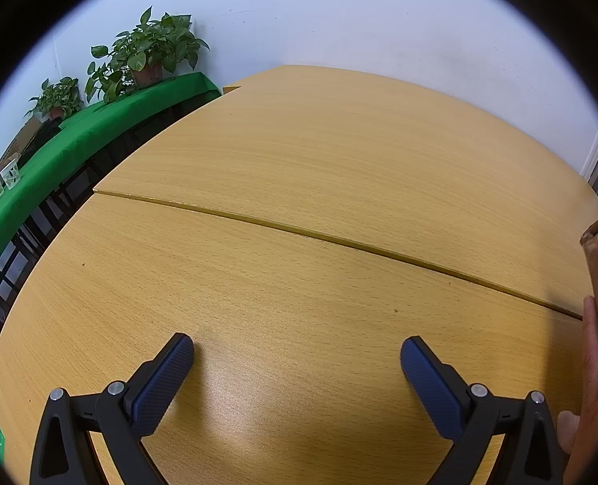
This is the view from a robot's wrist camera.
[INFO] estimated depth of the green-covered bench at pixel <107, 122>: 492mm
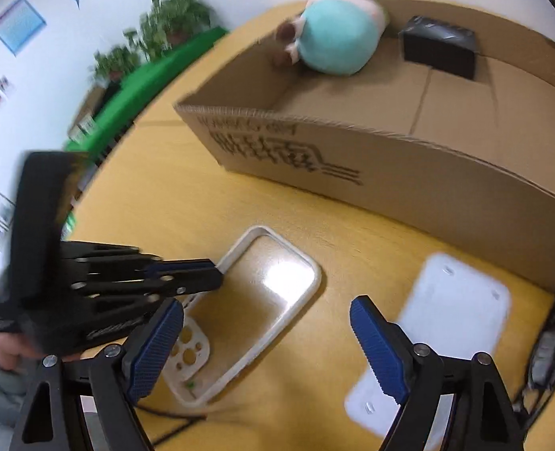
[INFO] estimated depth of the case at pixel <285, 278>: 175mm
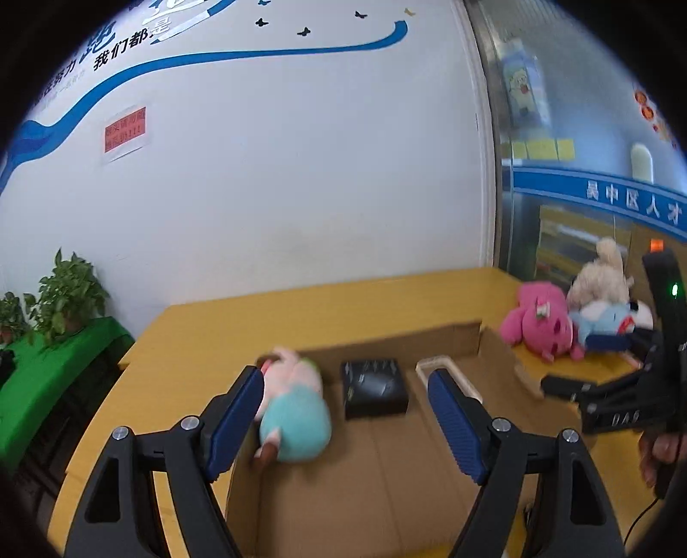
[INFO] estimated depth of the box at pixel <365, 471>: 297mm
